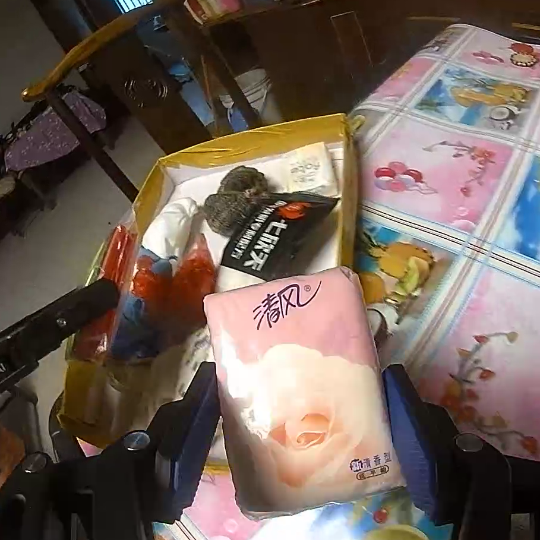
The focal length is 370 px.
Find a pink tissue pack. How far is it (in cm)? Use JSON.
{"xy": [306, 434], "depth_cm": 10.2}
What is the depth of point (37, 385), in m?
1.571
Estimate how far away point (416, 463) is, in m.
0.078
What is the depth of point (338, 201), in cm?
29.3
